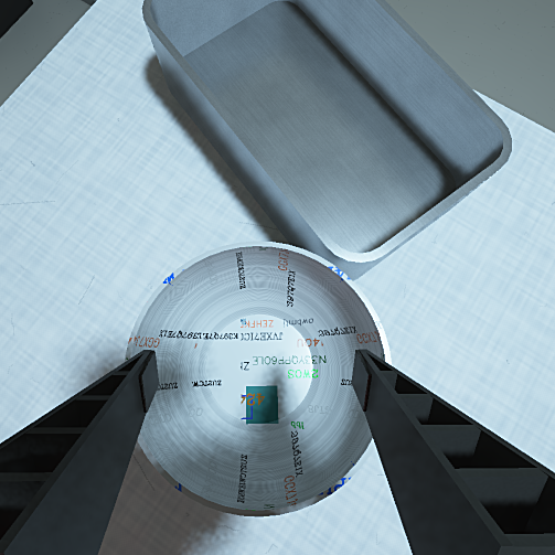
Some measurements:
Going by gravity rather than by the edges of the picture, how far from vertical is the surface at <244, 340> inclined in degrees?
90°.
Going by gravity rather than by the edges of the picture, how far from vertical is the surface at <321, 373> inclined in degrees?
46°.
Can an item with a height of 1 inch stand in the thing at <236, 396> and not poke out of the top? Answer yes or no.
Yes.
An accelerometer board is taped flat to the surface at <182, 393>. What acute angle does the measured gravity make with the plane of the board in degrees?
38°.
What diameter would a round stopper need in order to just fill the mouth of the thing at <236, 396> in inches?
5 inches.
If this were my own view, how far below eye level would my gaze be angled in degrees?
76°.
